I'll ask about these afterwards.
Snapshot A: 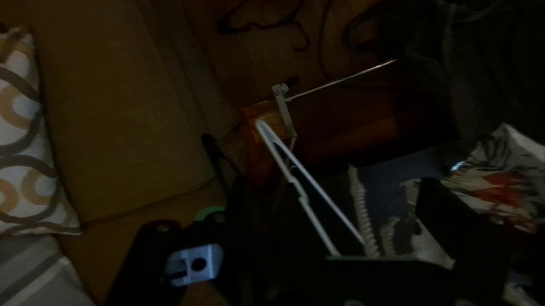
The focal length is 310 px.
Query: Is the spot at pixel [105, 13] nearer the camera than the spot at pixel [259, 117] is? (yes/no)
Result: yes
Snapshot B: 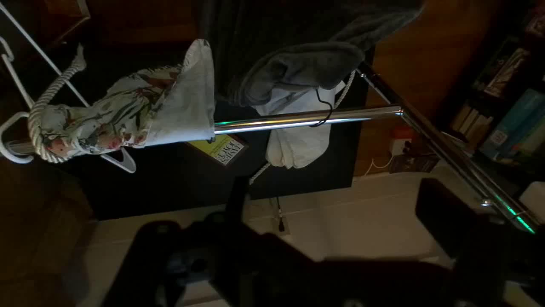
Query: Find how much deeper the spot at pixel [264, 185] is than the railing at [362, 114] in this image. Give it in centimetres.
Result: 59.4 cm
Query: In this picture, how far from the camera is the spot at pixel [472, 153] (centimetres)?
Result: 143.6 cm
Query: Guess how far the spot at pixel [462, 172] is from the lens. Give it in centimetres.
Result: 38.2 cm
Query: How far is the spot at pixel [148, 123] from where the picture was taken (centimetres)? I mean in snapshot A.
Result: 64.5 cm
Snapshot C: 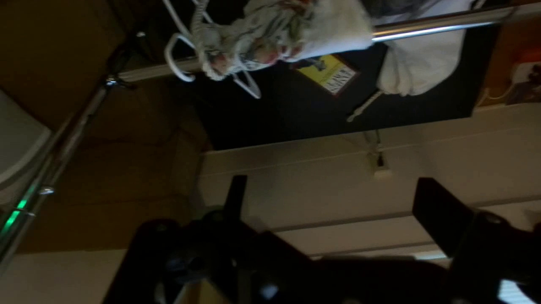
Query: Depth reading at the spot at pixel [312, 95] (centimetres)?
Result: 95.2 cm
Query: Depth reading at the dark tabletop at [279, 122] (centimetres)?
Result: 102.9 cm
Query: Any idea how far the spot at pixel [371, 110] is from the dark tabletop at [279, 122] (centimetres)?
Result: 30.1 cm
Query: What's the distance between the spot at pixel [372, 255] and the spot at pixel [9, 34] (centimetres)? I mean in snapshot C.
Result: 129.0 cm
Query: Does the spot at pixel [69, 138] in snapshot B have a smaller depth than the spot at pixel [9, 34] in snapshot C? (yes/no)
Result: yes
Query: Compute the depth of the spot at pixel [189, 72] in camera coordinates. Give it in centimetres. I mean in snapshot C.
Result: 44.2 cm
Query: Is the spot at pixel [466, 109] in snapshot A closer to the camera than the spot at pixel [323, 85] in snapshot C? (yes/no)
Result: yes
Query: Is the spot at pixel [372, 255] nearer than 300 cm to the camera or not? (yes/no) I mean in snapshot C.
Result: yes
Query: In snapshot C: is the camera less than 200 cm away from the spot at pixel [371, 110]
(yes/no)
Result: yes
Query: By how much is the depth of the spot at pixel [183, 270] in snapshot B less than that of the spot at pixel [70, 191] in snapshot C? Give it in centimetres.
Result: 94.3 cm
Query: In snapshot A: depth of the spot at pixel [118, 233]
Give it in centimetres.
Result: 74.8 cm
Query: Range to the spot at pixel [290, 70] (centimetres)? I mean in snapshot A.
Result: 99.0 cm
